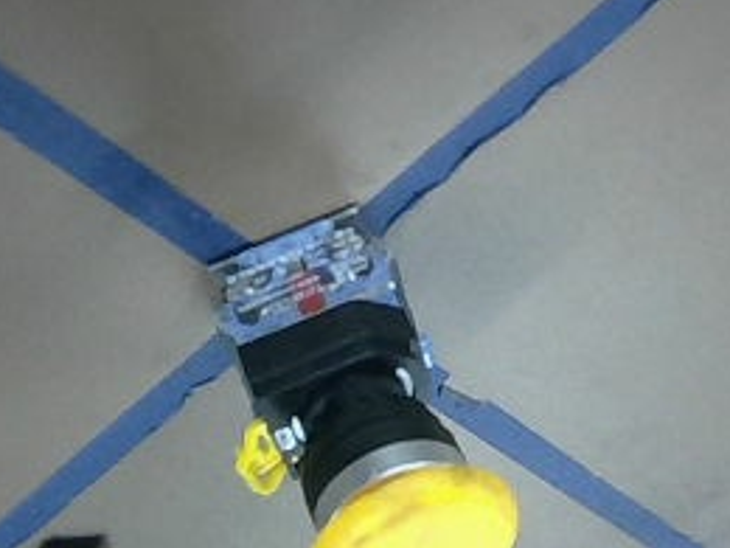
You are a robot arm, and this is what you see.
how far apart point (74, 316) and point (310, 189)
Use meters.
approx. 0.057m

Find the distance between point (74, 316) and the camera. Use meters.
approx. 0.282m

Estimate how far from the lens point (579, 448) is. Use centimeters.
approx. 36.8cm

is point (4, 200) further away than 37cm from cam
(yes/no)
no

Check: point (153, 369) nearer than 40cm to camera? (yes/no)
yes

